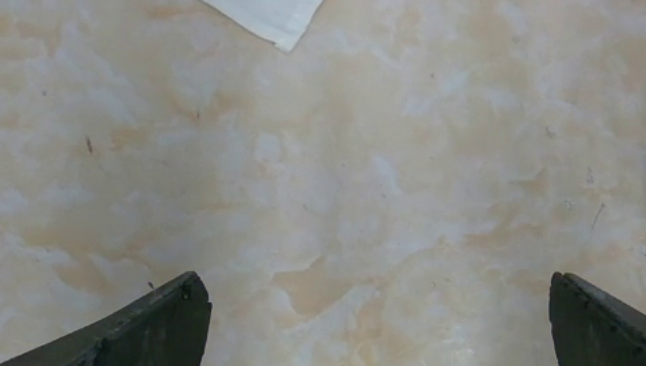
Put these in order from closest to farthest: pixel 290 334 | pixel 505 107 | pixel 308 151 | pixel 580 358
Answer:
pixel 580 358, pixel 290 334, pixel 308 151, pixel 505 107

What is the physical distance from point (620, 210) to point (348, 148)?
18.0cm

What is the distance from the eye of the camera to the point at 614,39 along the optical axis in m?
0.379

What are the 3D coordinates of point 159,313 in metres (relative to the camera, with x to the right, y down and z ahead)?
(-0.032, 0.026, 0.118)

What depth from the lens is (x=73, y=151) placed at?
1.010 feet

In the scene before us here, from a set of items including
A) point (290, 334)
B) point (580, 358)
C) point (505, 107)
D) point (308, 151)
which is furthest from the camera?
point (505, 107)

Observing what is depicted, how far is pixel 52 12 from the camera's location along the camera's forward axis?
320 millimetres

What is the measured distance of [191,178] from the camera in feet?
1.033

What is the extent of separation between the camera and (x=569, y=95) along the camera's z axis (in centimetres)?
36.5

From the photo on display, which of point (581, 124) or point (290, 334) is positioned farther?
point (581, 124)

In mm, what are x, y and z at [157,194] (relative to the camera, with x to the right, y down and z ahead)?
(-84, 6, 310)

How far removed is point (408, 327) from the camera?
1.044ft

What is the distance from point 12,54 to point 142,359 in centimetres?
25.6

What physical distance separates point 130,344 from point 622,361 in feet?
0.288

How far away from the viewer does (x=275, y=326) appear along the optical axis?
307 mm

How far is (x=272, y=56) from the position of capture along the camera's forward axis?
336 mm

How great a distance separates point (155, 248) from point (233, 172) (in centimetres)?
5.6

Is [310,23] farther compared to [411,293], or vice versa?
[310,23]

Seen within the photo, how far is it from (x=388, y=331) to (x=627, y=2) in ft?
0.912

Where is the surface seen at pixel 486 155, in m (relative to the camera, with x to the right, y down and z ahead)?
(0.099, -0.017, 0.347)

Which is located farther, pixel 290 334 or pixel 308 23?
pixel 308 23

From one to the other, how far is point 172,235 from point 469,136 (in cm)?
17.8

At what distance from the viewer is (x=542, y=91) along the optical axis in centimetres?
36.2
